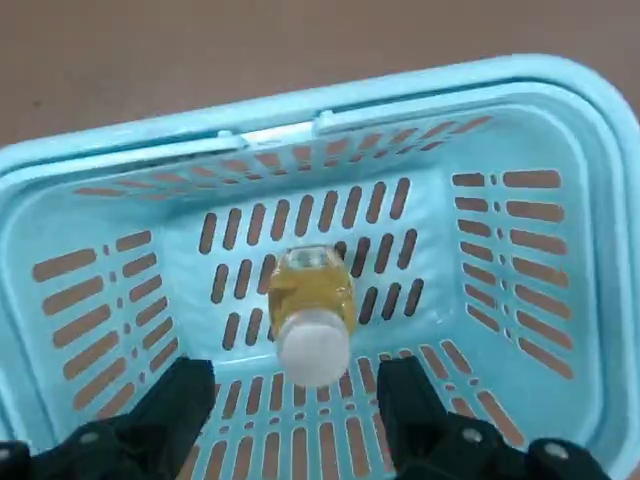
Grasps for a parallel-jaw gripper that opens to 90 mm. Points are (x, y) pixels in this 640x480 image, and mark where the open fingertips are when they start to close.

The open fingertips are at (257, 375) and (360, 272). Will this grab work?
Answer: Yes

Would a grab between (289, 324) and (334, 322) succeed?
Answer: No

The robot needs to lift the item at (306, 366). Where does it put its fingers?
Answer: [[259, 325], [363, 321]]

